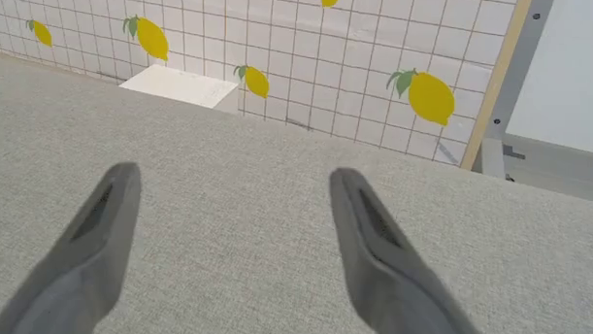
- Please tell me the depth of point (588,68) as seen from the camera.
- 35.1 inches
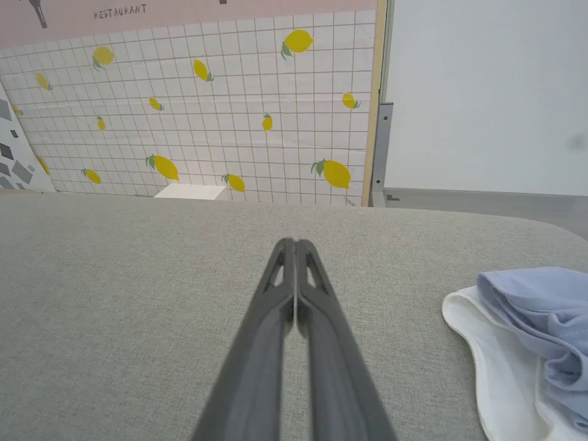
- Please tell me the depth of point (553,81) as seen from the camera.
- 30.5 inches
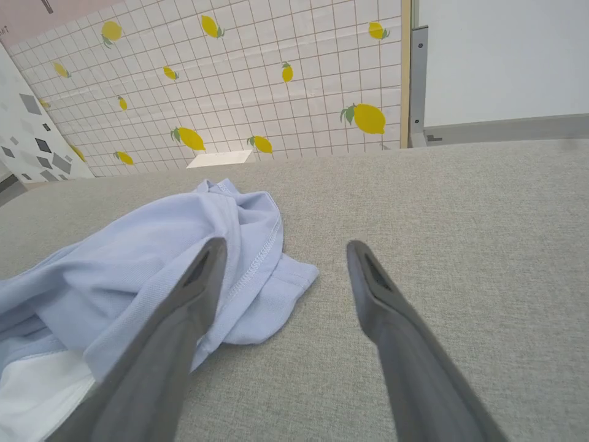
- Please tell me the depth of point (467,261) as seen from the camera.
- 9.2 inches
